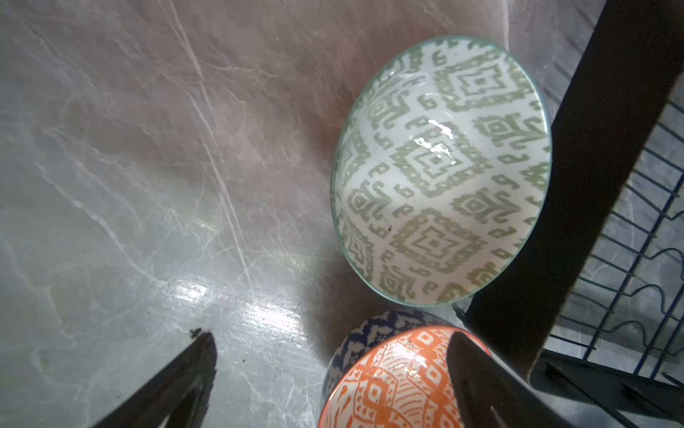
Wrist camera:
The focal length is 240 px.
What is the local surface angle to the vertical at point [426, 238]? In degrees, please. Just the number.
47

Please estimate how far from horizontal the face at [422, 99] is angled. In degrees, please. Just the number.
51

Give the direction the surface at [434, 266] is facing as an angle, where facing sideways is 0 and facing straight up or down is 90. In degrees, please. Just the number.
15

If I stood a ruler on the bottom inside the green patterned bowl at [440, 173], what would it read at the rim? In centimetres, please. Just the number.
5

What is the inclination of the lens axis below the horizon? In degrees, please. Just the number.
69

